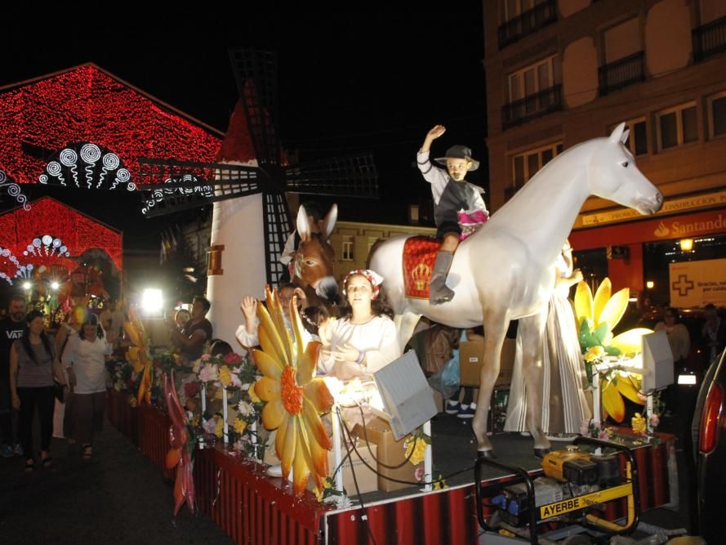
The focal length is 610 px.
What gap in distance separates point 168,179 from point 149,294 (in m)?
13.2

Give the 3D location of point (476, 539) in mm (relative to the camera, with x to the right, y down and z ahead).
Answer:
(754, 1774, 4060)

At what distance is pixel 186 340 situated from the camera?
7573 mm

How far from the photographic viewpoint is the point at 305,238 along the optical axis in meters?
6.96

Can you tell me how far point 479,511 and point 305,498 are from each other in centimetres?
106

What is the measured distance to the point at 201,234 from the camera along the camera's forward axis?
94.2 feet

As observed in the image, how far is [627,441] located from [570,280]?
1.48 meters

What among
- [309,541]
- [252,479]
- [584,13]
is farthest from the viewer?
[584,13]

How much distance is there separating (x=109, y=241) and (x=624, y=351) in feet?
64.7

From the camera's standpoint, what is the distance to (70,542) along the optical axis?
5225 mm

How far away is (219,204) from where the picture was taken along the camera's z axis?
1081cm

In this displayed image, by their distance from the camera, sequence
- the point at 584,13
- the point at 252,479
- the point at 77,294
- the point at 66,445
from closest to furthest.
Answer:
the point at 252,479 → the point at 66,445 → the point at 77,294 → the point at 584,13

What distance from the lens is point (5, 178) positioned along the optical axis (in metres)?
13.5

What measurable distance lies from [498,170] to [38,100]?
1407 cm

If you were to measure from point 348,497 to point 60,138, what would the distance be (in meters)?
11.2

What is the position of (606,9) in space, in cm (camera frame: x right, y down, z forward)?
(692, -748, 1742)

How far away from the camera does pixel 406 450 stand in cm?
404

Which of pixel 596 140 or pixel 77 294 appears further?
pixel 77 294

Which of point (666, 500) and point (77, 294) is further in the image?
point (77, 294)

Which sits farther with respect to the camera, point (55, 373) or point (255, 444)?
point (55, 373)

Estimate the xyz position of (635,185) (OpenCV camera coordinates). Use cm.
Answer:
(211, -67, 473)

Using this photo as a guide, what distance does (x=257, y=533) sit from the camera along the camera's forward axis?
14.4 ft

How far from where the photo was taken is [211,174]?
10.9 metres
